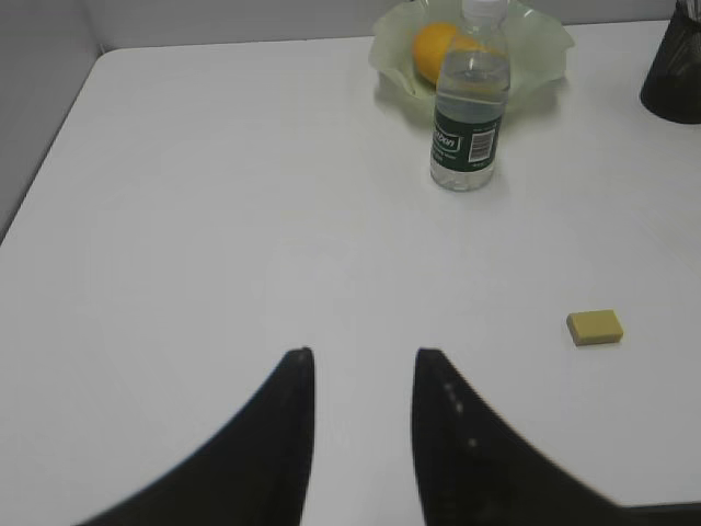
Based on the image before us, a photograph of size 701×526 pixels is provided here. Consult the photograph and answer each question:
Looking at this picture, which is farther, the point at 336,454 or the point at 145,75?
the point at 145,75

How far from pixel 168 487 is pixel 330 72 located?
618mm

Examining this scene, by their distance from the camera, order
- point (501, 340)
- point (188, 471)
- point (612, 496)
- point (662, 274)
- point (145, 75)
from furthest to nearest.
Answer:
point (145, 75)
point (662, 274)
point (501, 340)
point (612, 496)
point (188, 471)

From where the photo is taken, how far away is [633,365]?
375 millimetres

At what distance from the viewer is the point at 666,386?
0.364 metres

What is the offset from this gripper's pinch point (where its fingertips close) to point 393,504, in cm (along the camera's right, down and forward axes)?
(2.3, 11.8, 20.1)

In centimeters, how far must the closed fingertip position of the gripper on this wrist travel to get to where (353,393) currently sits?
25.7

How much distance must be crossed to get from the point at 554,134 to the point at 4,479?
21.16 inches

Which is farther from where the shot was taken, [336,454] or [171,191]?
[171,191]

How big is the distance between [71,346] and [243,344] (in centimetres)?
12.7

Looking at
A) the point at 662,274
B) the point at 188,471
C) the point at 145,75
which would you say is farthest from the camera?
the point at 145,75

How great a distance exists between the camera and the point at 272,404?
92 mm

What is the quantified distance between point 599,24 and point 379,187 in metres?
0.413

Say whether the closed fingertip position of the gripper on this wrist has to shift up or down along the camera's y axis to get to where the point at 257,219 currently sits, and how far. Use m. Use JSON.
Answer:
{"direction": "up", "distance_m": 0.058}

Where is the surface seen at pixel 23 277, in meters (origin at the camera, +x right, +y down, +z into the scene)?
(-0.269, 0.027, 0.447)

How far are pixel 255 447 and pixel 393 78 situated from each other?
51.7cm

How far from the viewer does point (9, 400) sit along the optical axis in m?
0.375

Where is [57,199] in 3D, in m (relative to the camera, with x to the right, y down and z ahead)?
(-0.274, -0.042, 0.508)

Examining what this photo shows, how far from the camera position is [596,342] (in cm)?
38.5

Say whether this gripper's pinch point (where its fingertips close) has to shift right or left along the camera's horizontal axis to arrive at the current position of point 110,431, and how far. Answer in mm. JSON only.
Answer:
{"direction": "left", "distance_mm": 161}

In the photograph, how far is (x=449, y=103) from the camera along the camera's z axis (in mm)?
439

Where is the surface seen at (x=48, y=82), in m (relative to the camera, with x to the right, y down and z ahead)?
(-0.315, -0.169, 0.567)

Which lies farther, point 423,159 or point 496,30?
point 423,159

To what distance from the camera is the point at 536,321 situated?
0.401 m

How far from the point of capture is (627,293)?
415mm

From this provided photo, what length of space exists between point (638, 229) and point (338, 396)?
290mm

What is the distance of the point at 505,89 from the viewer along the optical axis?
43.1 centimetres
